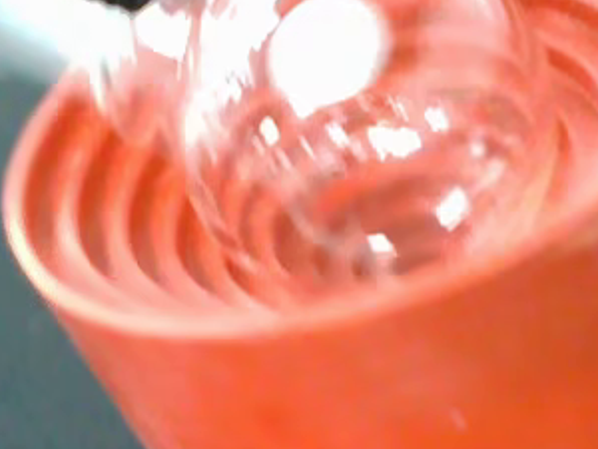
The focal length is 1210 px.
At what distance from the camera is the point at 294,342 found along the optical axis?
0.397 feet

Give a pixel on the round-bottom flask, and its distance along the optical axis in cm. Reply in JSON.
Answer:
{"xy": [333, 128], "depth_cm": 14.8}

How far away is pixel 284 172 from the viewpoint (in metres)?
0.150

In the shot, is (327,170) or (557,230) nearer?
(557,230)

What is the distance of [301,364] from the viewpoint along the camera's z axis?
4.84 inches

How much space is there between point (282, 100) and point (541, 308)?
45 mm

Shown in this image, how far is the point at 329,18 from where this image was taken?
14.9 cm

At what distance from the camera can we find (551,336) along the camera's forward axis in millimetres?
124

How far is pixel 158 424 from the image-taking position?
0.469 feet

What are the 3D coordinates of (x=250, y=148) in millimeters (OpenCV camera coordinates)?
(-6, -9, 151)

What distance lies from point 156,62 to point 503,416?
6.4 centimetres

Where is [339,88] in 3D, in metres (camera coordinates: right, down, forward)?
(0.005, -0.016, 0.148)

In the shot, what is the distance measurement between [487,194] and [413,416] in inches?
1.30

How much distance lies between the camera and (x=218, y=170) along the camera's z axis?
15.4 cm

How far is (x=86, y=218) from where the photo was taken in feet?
0.536

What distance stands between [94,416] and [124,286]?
0.179 feet

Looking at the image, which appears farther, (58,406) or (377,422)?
(58,406)

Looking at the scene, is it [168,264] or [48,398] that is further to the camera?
[48,398]
